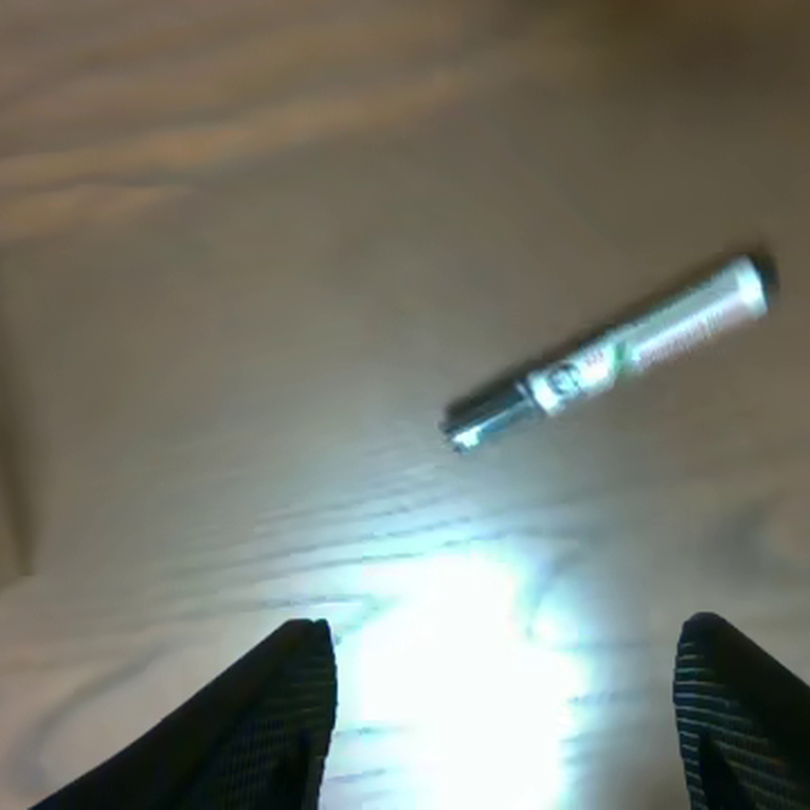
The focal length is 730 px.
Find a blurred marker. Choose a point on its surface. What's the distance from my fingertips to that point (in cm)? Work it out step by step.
Where the fingertips would meet: pixel (498, 670), depth ≈ 9.5 cm
Blurred marker: pixel (608, 356), depth ≈ 27.3 cm
Forward = object depth − fingertip depth = 27.3 − 9.5 = 17.8 cm
Right of the fingertips ≈ 4.1 cm
Down from the fingertips ≈ -5.2 cm
Total distance = √(forward² + right² + down²) = √(17.8² + 4.1² + (-5.2)²) = 19.0 cm
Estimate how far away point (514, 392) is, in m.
0.278
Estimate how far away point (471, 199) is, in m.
0.277
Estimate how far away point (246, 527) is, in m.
0.303
